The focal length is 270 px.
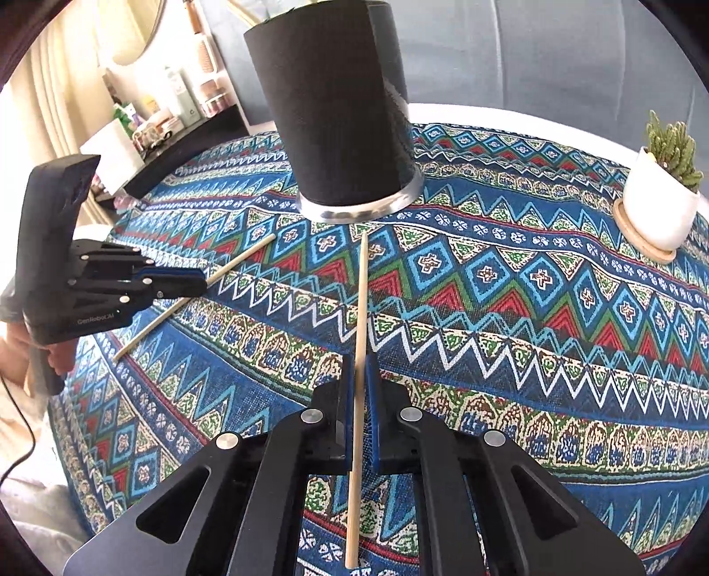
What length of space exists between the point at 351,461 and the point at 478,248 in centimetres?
14.9

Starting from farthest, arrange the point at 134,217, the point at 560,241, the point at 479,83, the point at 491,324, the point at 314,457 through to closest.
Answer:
the point at 134,217
the point at 479,83
the point at 560,241
the point at 491,324
the point at 314,457

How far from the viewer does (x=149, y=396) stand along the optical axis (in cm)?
14.6

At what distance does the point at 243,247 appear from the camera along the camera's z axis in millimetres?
217

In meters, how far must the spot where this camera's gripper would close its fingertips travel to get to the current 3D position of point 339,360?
0.013

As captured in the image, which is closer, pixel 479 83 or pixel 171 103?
pixel 479 83

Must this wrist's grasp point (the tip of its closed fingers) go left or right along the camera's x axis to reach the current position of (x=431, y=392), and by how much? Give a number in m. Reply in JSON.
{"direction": "right", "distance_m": 0.035}

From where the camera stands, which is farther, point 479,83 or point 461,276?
point 479,83

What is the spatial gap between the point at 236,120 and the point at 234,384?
67.7 centimetres

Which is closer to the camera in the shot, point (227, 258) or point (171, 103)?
point (227, 258)

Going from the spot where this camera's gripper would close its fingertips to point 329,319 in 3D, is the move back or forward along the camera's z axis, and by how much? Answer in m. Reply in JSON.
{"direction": "forward", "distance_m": 0.025}

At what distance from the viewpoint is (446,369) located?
0.122m

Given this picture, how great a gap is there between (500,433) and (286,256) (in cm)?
17.7

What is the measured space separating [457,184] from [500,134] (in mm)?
148

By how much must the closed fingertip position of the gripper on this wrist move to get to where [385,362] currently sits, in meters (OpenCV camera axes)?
(0.015, -0.003, 0.002)

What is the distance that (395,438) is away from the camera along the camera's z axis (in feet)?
0.242

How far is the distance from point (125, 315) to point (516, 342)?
0.230 meters

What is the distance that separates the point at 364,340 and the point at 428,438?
72mm

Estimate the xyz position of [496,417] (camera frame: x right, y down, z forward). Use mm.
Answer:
(65, 55, 102)

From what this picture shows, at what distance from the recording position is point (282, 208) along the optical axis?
0.797 ft

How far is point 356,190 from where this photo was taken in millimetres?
192

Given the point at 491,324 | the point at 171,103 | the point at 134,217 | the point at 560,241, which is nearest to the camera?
the point at 491,324

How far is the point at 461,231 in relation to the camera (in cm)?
17.6

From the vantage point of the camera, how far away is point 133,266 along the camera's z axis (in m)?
0.164

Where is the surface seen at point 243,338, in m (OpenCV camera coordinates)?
(-0.069, 0.027, 0.159)

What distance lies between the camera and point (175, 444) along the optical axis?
0.122 meters

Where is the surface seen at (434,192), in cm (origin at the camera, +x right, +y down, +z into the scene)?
(6.6, -8.4, 20.7)
